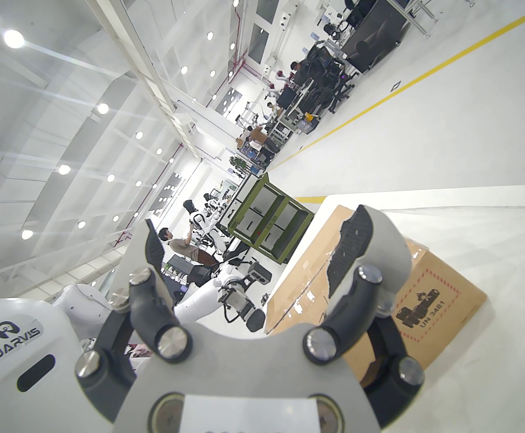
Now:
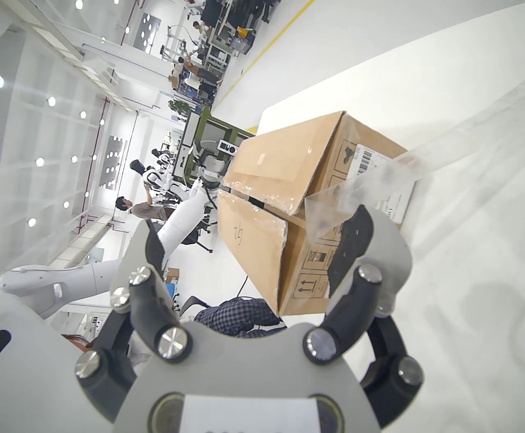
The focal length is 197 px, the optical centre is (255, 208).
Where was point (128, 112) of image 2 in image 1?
[195, 157]
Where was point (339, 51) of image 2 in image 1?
[399, 150]
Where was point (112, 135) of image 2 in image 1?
[175, 172]
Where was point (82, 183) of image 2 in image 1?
[136, 204]
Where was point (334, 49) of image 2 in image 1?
[393, 147]
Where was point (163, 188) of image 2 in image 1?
[204, 230]
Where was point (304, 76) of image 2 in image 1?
[360, 163]
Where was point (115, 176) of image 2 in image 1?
[164, 205]
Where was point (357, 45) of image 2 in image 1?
[418, 149]
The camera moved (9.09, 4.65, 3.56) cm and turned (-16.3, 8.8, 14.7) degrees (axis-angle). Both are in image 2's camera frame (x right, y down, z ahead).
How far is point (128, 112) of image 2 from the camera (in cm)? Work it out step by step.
Match in image 1: (195, 157)
Lens distortion: small
Without the rotation = (195, 157) rotated by (16.3, -8.8, -14.7) degrees = (129, 110)
Parallax in y = 110 − 112 = -2 px, too small to triangulate
Depth ≈ 592.9 cm
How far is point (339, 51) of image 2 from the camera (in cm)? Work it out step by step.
Match in image 1: (399, 150)
Lens distortion: too large to triangulate
Depth ≈ 146.5 cm
